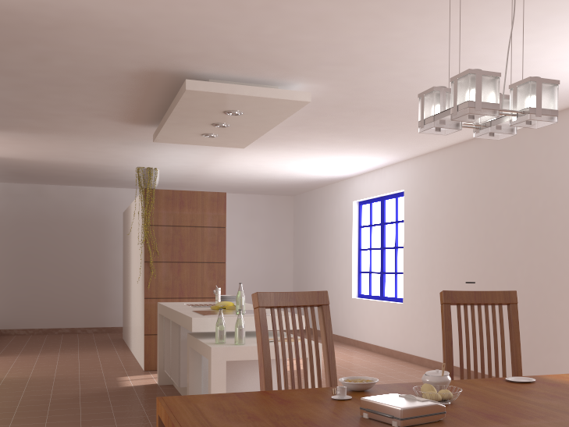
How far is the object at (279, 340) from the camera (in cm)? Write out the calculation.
Endpoints: (269, 340), (298, 340)
Real size ≈ 20.3 cm
Size in the image = 298 - 269 = 29 px
Focal length ≈ 690 px
Depth = focal length × real size / size in the image = 690 × 20.3 / 29 = 483.0 cm
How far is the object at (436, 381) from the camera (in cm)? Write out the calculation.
Endpoints: (421, 380), (451, 380)
Real size ≈ 9.8 cm
Size in the image = 451 - 421 = 30 px
Depth = focal length × real size / size in the image = 690 × 9.8 / 30 = 225.4 cm
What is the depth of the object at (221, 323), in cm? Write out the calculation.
Endpoints: (221, 307), (220, 343)
Real size ≈ 23.8 cm
Size in the image = √((221 - 220)² + (343 - 307)²) = 36 px
Depth = focal length × real size / size in the image = 690 × 23.8 / 36 = 456.2 cm
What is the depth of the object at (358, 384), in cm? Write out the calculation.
Endpoints: (338, 381), (378, 381)
Real size ≈ 13.4 cm
Size in the image = 378 - 338 = 40 px
Depth = focal length × real size / size in the image = 690 × 13.4 / 40 = 231.2 cm
